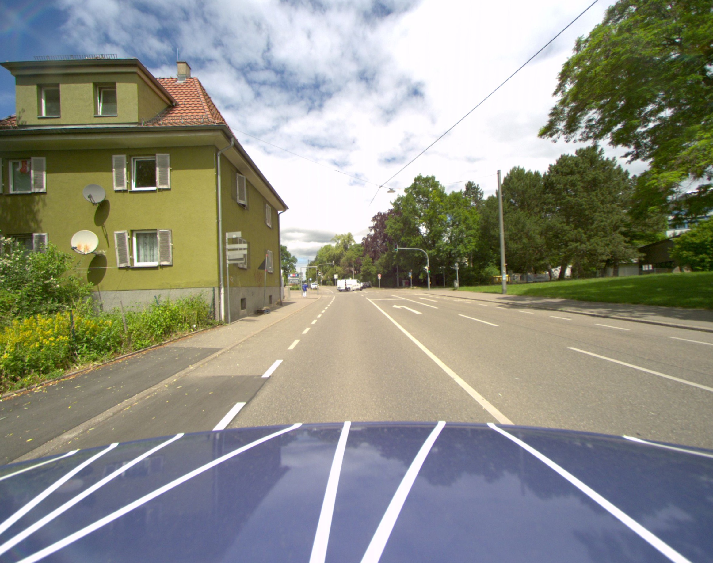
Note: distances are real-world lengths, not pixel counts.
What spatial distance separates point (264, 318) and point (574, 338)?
37.6ft

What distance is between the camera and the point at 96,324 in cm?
572

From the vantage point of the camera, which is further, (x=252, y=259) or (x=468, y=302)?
(x=468, y=302)

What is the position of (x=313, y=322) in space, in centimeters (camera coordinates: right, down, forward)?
(-180, 172, 1164)

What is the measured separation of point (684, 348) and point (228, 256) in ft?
41.8

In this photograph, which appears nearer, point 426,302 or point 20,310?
point 20,310

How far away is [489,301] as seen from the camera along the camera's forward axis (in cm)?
1871

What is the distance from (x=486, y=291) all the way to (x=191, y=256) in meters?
24.3

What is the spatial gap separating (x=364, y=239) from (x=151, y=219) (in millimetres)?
68397

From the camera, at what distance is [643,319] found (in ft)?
32.3

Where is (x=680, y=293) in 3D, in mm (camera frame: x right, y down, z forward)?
(16296, 596, 14535)

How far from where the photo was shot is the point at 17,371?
411 cm

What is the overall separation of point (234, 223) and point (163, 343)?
5.90 meters

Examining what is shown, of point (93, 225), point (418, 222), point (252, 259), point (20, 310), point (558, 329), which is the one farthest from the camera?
point (418, 222)

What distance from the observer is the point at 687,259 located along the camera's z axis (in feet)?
77.5

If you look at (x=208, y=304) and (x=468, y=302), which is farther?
(x=468, y=302)

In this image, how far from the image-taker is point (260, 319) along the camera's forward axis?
12826mm

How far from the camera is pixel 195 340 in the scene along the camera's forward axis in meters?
8.10

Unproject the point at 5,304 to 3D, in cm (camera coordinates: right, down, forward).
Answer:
(-729, 48, 557)

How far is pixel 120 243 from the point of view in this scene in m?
9.64

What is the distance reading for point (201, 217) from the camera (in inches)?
384

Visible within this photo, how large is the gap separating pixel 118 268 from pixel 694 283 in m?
29.0

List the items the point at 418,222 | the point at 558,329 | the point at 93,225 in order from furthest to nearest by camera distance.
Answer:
the point at 418,222
the point at 93,225
the point at 558,329
